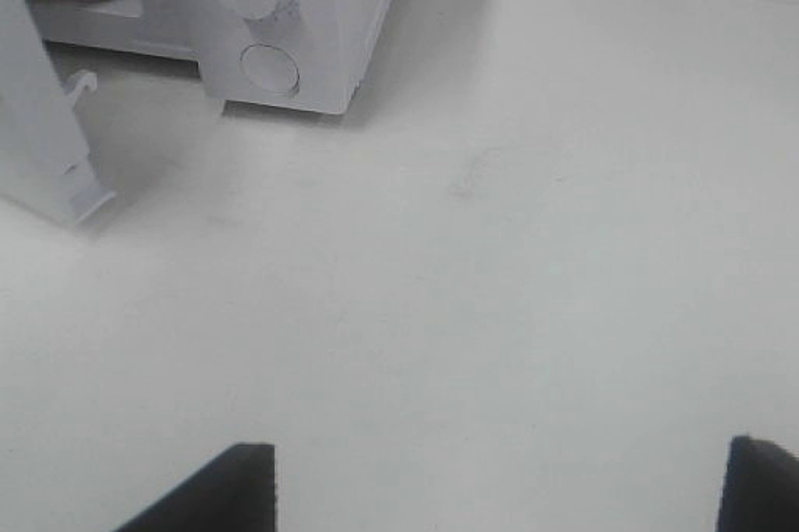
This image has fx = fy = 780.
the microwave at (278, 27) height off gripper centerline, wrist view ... up: 5.5 centimetres
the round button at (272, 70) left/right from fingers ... left: 13.3 centimetres
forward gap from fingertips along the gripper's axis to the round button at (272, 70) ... 40.8 centimetres
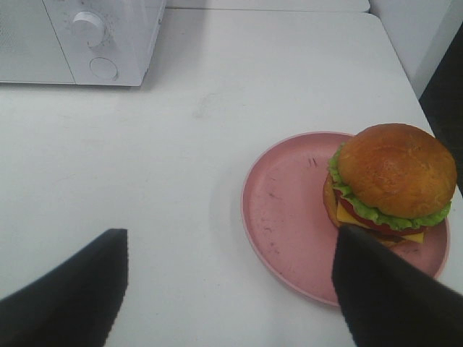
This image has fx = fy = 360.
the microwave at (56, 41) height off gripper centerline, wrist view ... up: 4.7 centimetres
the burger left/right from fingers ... right: 13.3 centimetres
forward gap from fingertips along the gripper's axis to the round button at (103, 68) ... 40.3 centimetres
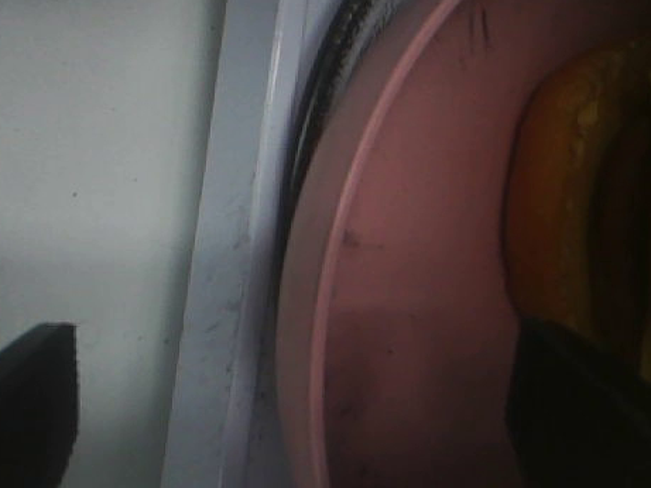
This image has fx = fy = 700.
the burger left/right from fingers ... right: 9.0 centimetres
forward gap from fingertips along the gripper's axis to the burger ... 7.2 centimetres
